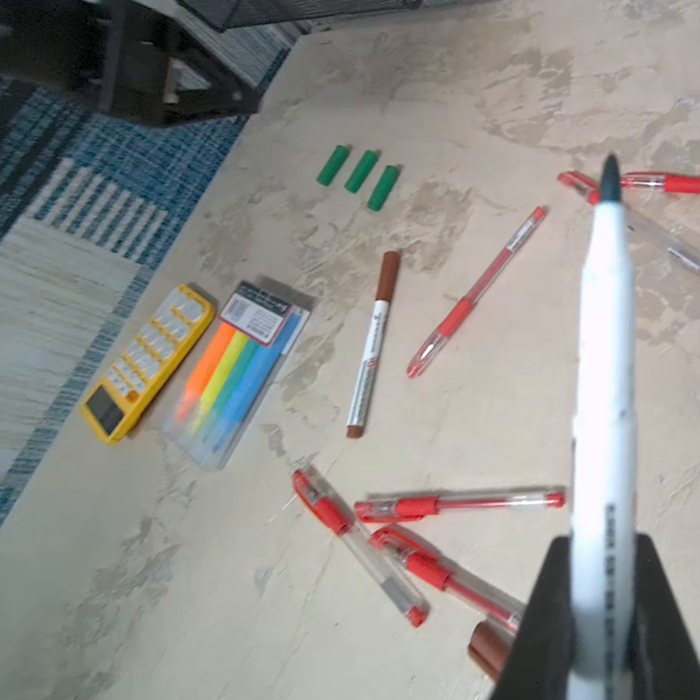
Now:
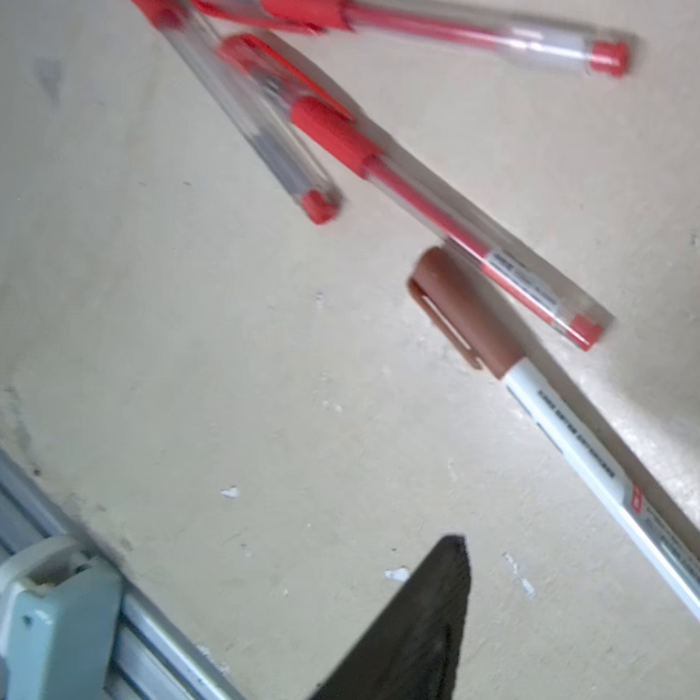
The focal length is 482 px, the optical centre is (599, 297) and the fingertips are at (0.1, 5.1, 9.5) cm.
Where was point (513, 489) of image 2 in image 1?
out of view
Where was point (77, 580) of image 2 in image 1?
out of view
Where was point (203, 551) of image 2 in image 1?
out of view
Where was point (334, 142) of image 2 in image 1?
[429, 574]
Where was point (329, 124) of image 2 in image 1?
[425, 565]
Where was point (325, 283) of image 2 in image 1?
[416, 669]
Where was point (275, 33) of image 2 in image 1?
[399, 523]
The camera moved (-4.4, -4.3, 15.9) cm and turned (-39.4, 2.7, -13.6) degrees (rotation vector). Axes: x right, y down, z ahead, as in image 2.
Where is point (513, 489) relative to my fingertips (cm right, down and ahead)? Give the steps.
Same point in image 1: out of view, so can't triangulate
Depth: about 15.8 cm
Right of the camera: about -2.8 cm
Down from the camera: about 5.9 cm
Offset = (right, down, depth) - fingertips = (-2.8, 5.9, 15.8) - (0.1, 5.1, 9.5) = (-2.9, 0.8, 6.3) cm
Between the fingers? no
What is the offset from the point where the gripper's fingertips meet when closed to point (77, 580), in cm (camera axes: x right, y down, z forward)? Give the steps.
Same point in image 1: out of view, so can't triangulate
Depth: about 21.4 cm
Right of the camera: about -23.3 cm
Down from the camera: about 11.8 cm
Offset = (right, down, depth) - fingertips = (-23.3, 11.8, 21.4) - (0.1, 5.1, 9.5) = (-23.4, 6.7, 11.9) cm
Between the fingers? no
